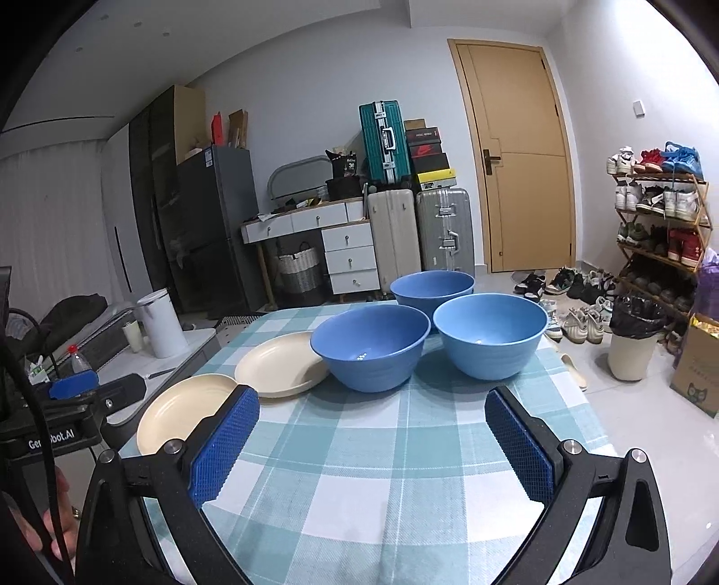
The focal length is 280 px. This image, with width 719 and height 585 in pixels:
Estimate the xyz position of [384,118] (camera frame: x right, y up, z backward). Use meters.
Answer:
(0.082, 1.256, -1.470)

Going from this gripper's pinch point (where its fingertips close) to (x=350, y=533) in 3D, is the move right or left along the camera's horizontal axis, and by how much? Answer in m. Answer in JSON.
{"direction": "left", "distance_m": 0.021}

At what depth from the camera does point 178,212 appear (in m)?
1.888

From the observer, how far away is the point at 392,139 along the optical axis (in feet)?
4.994

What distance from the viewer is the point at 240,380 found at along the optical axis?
41.3 centimetres

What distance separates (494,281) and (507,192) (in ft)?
2.483

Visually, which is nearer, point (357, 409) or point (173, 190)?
point (357, 409)

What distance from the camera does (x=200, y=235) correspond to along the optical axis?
74.08 inches

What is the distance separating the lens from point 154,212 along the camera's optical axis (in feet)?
6.267

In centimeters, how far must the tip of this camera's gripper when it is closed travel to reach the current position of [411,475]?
17.7

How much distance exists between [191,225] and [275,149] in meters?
0.974

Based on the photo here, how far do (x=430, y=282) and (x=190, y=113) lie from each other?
287.4 centimetres

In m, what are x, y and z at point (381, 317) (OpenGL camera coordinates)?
(0.015, -0.010, -0.447)

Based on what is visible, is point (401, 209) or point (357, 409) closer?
point (357, 409)

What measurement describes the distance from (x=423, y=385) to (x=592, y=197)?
2.391 m

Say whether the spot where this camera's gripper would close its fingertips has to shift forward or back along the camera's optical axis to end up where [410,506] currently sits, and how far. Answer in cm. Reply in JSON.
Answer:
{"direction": "forward", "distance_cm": 8.0}

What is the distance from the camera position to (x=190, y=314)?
2344mm

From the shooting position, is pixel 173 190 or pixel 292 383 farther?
pixel 173 190

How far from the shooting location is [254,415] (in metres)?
0.102

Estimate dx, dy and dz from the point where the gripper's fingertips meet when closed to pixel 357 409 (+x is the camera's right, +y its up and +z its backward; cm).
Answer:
(-2.1, -9.4, -22.4)

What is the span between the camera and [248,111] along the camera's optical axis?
187.6cm

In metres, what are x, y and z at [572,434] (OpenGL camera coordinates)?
(0.228, -0.139, -0.229)

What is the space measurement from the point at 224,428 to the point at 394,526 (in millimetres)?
202

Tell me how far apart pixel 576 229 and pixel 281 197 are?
8.628ft

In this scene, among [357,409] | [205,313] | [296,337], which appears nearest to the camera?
[357,409]

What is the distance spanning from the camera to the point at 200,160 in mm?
1614

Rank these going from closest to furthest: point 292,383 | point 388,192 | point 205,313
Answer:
point 292,383 < point 388,192 < point 205,313
